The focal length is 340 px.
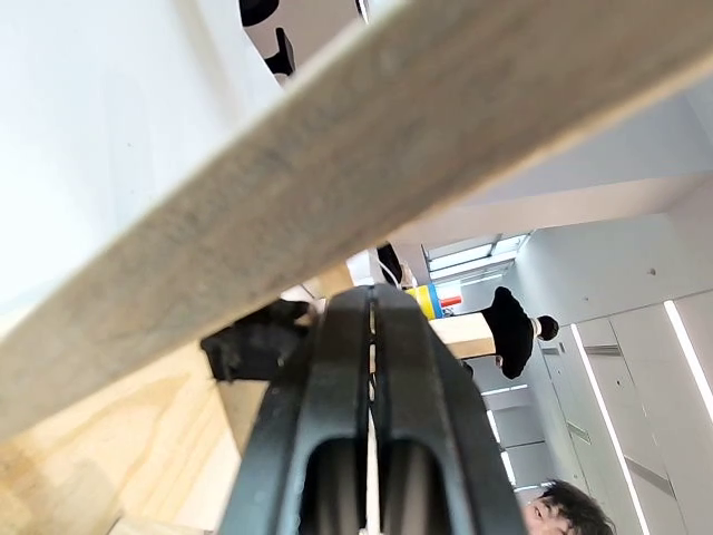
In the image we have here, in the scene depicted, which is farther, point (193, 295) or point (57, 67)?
point (57, 67)

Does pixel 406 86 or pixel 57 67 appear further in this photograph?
pixel 57 67

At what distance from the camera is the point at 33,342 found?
0.239 feet

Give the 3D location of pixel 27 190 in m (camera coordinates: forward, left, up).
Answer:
(0.160, 0.161, 0.044)

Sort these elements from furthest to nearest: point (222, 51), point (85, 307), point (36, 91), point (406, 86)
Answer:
point (222, 51)
point (36, 91)
point (85, 307)
point (406, 86)

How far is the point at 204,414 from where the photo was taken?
229mm

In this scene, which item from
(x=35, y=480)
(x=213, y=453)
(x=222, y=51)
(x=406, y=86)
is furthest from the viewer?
(x=222, y=51)

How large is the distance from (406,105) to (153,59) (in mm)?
326

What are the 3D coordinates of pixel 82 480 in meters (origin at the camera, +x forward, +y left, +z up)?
(0.149, 0.125, -0.088)

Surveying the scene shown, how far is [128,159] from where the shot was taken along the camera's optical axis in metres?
0.224

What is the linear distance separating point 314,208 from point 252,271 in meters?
0.017

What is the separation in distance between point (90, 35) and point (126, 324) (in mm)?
259

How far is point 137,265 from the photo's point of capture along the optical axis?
61 millimetres

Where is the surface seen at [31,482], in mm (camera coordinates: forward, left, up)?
(130, 130, -78)

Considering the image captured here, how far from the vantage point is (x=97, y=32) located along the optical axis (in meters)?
0.222

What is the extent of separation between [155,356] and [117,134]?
217 millimetres

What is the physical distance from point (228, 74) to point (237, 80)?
20 mm

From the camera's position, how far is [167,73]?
0.937 feet

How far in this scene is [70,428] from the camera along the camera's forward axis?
14.9 centimetres

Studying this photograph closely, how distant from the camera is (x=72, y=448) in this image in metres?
0.148

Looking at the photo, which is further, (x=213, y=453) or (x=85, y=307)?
(x=213, y=453)

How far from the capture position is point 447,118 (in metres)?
0.047
